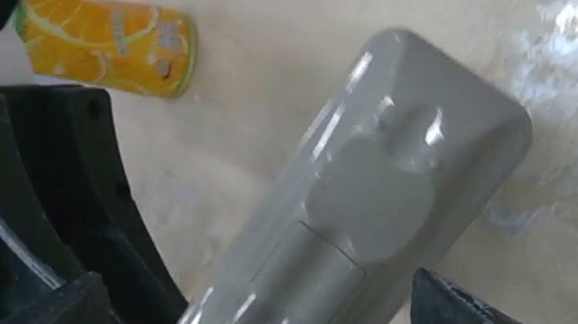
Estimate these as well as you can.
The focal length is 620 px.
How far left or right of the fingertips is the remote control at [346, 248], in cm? 2.3 centimetres right
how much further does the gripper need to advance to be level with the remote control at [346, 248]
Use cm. 1.3 centimetres
